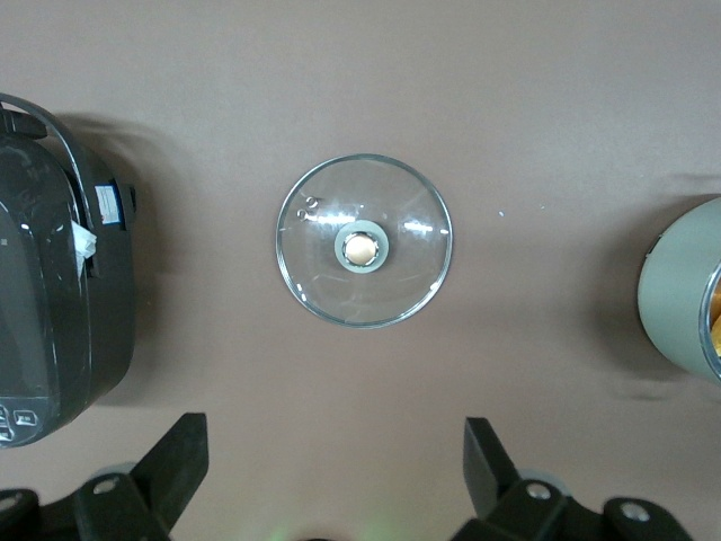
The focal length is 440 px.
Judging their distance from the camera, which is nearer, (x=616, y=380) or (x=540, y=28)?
(x=540, y=28)

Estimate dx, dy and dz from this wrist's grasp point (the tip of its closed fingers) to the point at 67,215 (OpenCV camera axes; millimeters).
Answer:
(-295, -123, 280)

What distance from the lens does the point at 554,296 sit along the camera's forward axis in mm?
612

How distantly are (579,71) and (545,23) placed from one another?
2.92 inches

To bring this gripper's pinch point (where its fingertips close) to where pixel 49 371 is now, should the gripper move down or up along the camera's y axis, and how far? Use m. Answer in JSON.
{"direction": "down", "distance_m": 0.038}

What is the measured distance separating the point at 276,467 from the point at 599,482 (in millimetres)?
500

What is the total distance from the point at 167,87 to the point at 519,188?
48.5 centimetres

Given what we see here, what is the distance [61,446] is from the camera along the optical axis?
26.67 inches

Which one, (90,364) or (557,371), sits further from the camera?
(557,371)

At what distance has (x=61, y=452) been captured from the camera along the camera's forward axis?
26.74 inches

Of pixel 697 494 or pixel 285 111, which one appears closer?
pixel 285 111

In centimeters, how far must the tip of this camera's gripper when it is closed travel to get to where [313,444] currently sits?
54.3

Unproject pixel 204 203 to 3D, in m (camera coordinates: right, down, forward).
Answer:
(-0.219, -0.099, 0.597)

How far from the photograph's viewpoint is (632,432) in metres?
0.649

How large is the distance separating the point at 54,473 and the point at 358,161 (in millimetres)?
680

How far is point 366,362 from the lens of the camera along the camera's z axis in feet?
2.092

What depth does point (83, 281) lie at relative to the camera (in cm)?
46.4

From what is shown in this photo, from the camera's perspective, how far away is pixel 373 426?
0.657m

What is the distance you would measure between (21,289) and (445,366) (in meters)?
0.515

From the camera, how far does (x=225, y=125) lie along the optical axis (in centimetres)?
57.7

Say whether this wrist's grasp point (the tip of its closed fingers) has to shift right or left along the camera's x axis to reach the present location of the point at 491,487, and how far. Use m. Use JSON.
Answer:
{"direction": "right", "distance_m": 0.045}

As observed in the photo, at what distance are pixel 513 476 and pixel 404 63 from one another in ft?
1.796

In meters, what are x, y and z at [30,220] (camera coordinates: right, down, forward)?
(-0.324, -0.054, 0.421)

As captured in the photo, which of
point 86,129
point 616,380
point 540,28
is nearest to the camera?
point 540,28

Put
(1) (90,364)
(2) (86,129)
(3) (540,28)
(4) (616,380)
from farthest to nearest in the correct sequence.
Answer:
(4) (616,380) > (2) (86,129) > (3) (540,28) > (1) (90,364)

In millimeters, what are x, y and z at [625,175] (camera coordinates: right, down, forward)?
(349, -133, 577)

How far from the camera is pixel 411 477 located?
67.3 cm
